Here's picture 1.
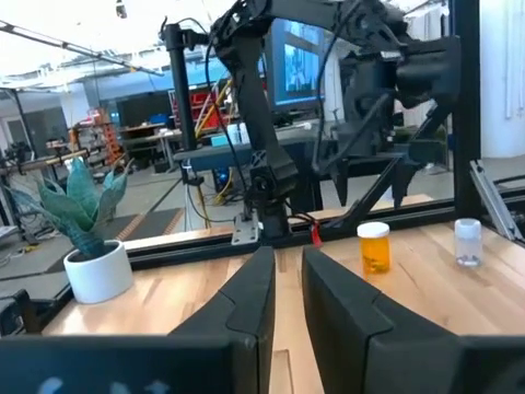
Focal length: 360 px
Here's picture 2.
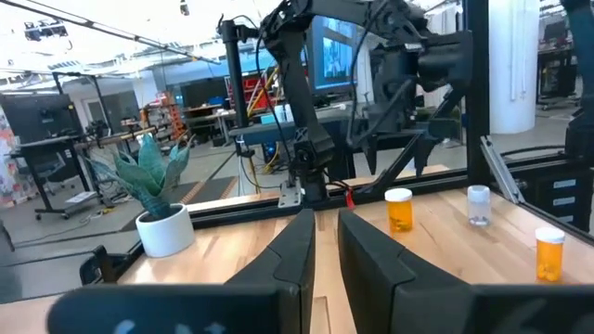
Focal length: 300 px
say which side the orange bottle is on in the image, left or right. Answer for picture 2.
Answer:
right
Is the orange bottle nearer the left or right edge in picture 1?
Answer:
right
